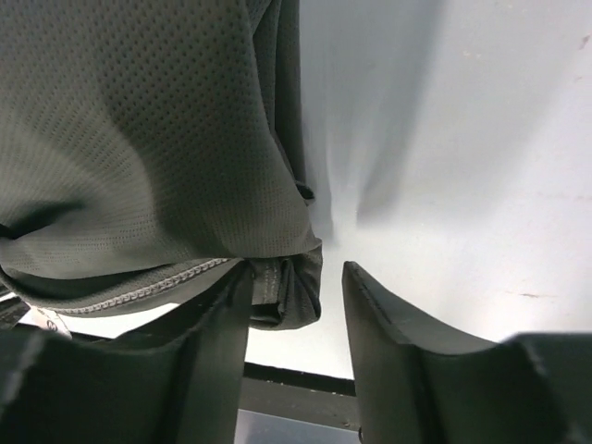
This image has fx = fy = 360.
Hey, which is nearer the camera, pixel (83,236) or pixel (482,314)?
Pretty sure it's pixel (83,236).
i need the depth for pixel (333,290)
It's 213 mm away.
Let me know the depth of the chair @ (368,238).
I'd need a view that shows the chair, and this one doesn't.
Where in the image do you see the grey t-shirt, and how far from the camera (in millimetres)?
(139,139), 86 mm
